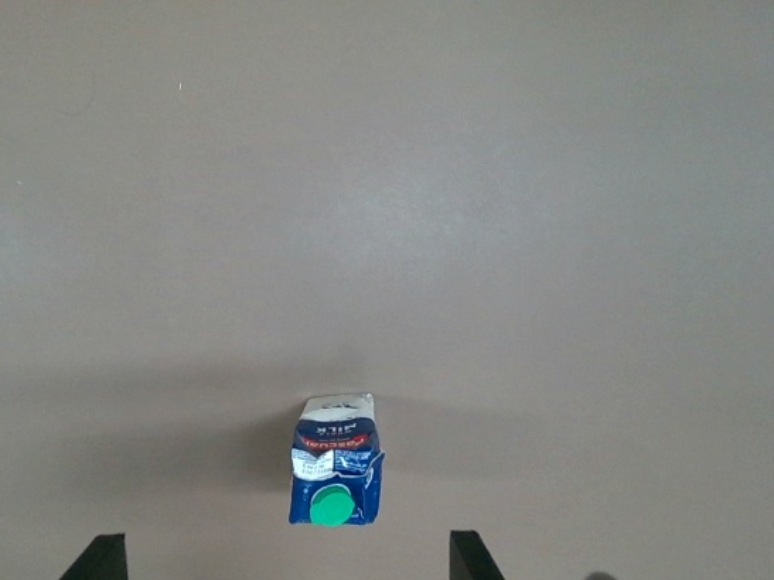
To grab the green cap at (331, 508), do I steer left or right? Right.
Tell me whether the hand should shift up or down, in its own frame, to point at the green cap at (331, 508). Down.
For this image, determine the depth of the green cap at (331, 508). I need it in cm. 41.7 centimetres.
